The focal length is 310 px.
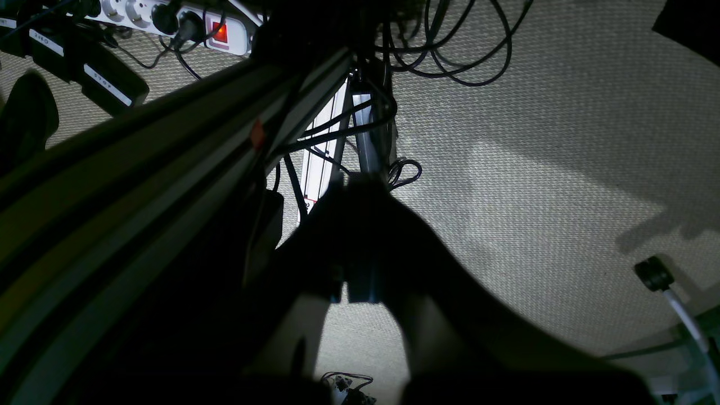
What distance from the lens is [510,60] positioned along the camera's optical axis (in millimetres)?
421

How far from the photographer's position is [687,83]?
403mm

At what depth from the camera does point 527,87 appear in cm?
43.6

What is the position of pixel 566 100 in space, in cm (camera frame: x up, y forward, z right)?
(14.6, 43.9, 29.4)

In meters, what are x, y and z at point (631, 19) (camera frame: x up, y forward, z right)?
(0.226, 0.373, 0.333)

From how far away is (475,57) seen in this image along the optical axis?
42.8 cm

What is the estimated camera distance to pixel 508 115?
0.46 metres

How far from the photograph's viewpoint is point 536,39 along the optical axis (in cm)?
40.2

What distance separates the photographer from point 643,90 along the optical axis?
0.42 metres

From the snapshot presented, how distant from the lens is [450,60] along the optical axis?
0.43 meters

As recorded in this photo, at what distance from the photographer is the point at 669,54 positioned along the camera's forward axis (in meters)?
0.39

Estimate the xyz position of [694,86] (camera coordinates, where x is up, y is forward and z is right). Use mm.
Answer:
(156, 404, 447)
